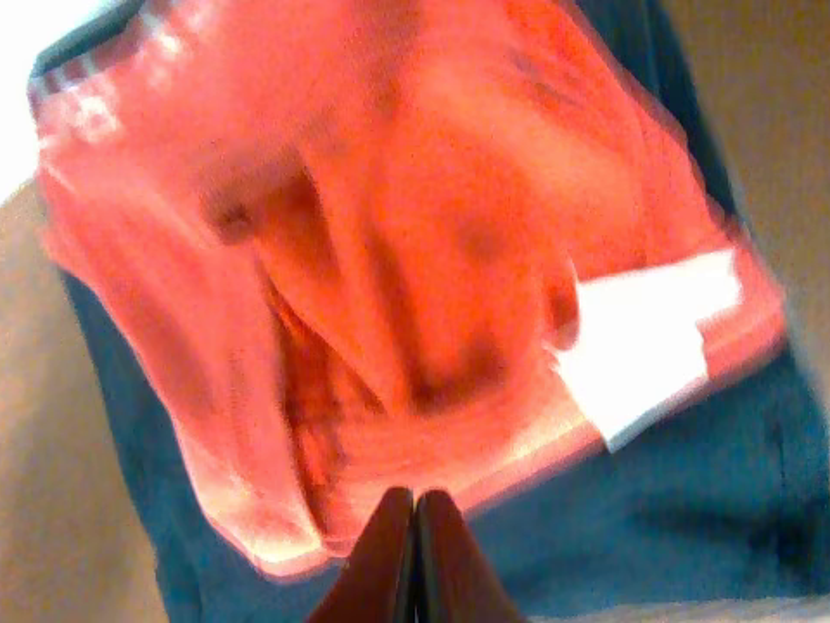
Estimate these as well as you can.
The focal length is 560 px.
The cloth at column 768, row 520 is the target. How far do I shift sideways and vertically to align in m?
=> 0.118 metres right, 0.071 metres down
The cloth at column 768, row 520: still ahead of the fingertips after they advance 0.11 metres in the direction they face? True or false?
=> False
